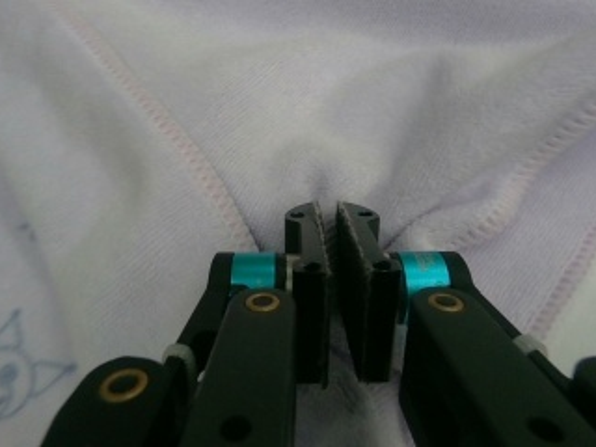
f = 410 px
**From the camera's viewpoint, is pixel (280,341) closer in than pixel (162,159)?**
yes

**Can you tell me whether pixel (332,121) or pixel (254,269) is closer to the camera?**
pixel (254,269)

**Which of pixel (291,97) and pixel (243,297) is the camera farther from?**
pixel (291,97)

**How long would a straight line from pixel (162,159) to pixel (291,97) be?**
48 mm

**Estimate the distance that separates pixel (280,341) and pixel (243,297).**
13 mm

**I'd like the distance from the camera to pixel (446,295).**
71 mm

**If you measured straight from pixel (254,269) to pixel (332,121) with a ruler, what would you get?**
67 mm

